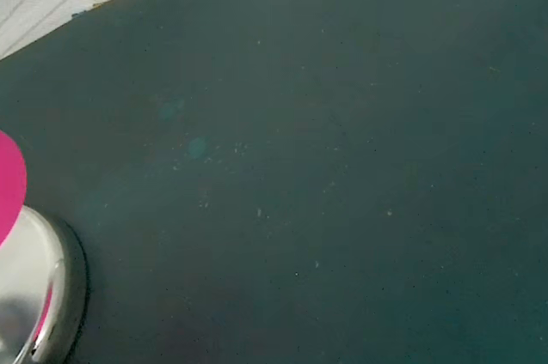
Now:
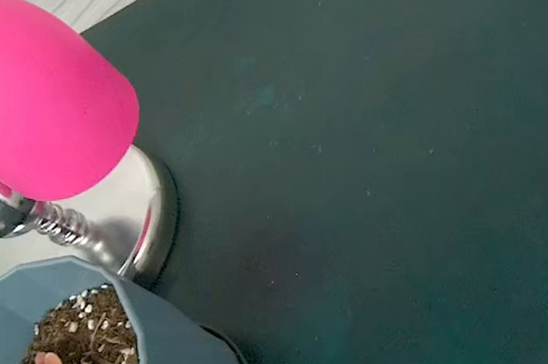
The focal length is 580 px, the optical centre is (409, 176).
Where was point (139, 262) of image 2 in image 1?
[38, 351]
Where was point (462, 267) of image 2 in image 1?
[428, 353]
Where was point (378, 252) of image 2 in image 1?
[329, 336]
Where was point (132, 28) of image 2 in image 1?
[39, 67]
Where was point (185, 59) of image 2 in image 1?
[102, 104]
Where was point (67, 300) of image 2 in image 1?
out of view
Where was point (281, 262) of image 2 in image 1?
[214, 349]
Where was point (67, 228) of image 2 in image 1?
out of view
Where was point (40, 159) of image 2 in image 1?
out of view
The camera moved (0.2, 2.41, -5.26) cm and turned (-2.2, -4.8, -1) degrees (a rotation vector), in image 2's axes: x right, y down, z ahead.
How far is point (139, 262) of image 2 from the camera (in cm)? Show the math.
Same point in image 1: (38, 351)
Lens distortion: small, but non-square pixels can throw off triangulation
Depth: about 40.9 cm
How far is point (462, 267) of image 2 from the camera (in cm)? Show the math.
Same point in image 1: (428, 353)
Lens distortion: small, but non-square pixels can throw off triangulation
Depth: about 36.9 cm
